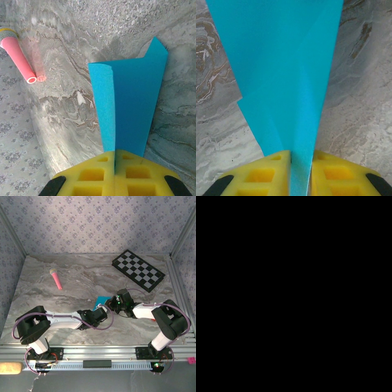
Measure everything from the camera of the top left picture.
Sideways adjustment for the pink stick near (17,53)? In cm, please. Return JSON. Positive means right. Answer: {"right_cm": -22.6}
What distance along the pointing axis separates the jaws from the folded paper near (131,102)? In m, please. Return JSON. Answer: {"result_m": 0.009}
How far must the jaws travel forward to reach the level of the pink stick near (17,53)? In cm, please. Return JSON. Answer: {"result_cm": 31.3}
